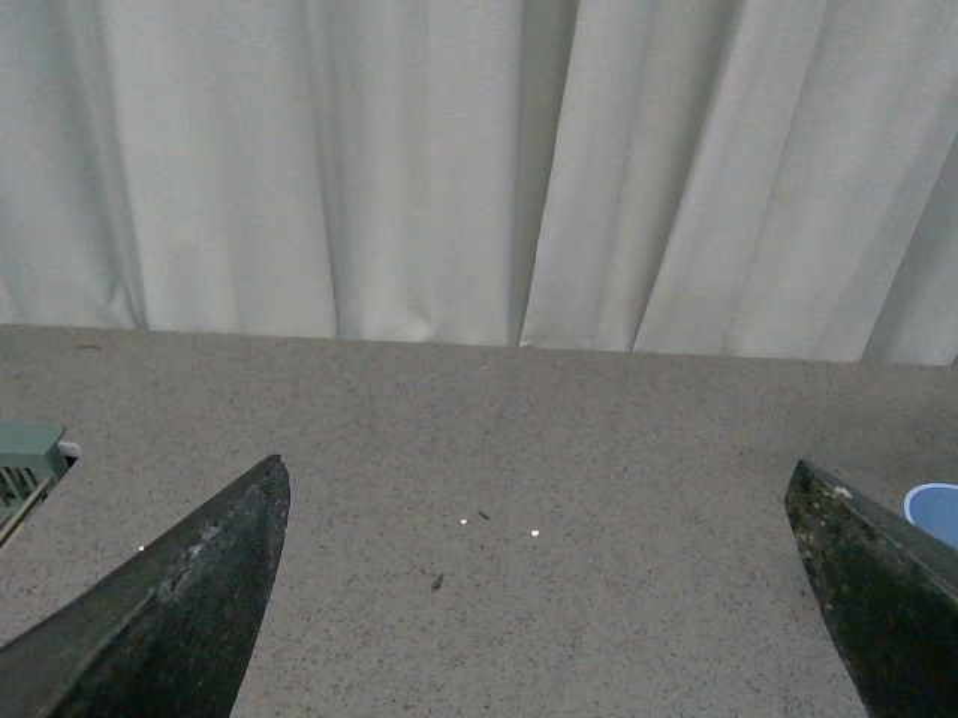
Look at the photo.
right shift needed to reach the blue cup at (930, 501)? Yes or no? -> Yes
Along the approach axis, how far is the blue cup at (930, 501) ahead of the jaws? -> Approx. 198 millimeters
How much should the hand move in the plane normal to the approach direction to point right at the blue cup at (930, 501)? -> Right: 271 millimeters, down: 189 millimeters
